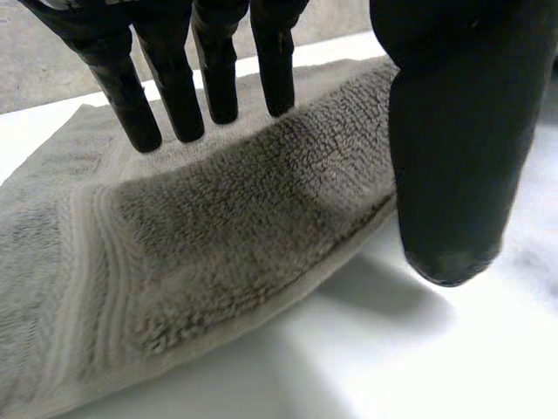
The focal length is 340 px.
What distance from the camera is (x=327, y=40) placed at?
793mm

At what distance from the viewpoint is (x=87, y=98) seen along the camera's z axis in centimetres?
56.7

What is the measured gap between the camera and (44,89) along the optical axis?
554 millimetres

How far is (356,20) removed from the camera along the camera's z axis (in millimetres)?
819

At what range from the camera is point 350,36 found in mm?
811

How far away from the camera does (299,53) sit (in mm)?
713

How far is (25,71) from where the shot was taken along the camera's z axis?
1.751ft

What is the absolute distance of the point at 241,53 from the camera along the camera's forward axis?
701 millimetres

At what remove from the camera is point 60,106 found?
54.2 centimetres
